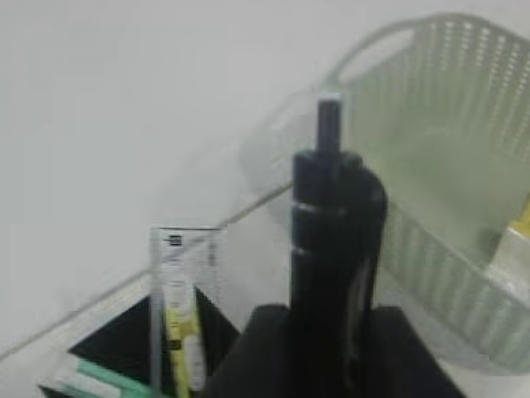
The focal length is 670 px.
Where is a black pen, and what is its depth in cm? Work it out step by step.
Location: (327, 285)
Endpoints: (291, 312), (367, 315)
Apparent size = √((367 − 291)² + (315 − 312)²) = 76 px
Actual size ≈ 1.3 cm
Distance from the camera = focal length × actual size ÷ apparent size = 670 × 1.3 ÷ 76 = 11.5 cm
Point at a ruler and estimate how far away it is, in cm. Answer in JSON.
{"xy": [180, 311], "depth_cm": 29.6}
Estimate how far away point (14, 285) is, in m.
0.412
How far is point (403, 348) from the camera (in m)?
0.100
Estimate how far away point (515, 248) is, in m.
0.414
